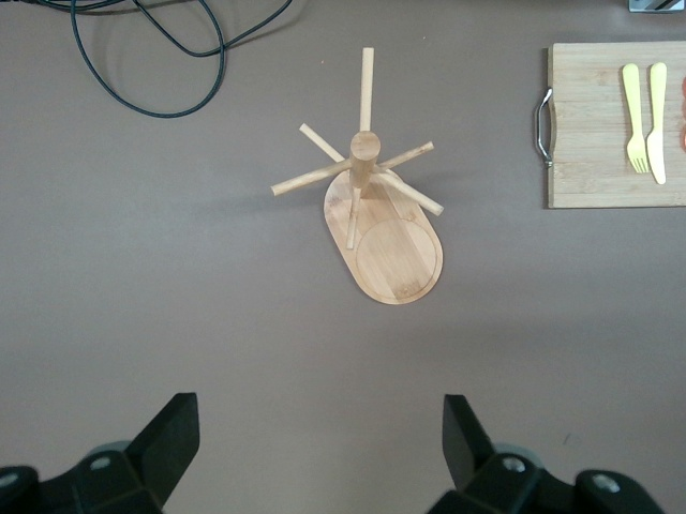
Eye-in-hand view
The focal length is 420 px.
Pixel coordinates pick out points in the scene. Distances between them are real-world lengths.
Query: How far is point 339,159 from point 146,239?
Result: approx 338 mm
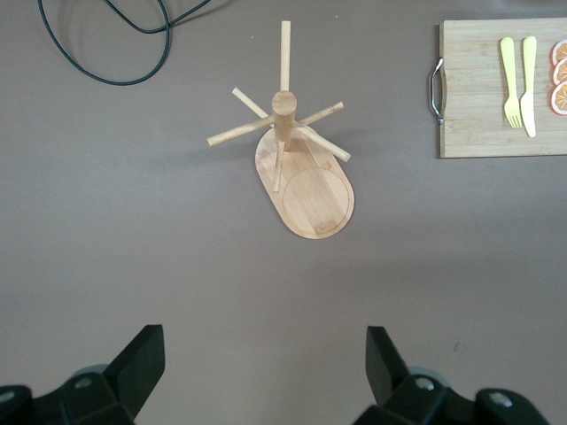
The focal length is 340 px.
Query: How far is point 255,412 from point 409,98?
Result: approx 653 mm
